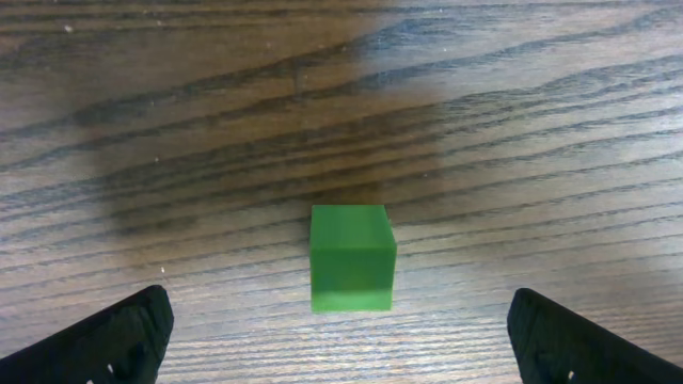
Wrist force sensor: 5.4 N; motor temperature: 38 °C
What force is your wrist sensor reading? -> My wrist force sensor is reading 5.4 N.
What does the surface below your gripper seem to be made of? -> It seems to be made of wood, with a visible dark grain.
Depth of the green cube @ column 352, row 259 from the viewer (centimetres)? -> 10.4 cm
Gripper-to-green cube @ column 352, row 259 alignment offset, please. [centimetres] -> right by 0.3 cm; up by 0.8 cm
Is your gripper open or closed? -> My gripper is open.
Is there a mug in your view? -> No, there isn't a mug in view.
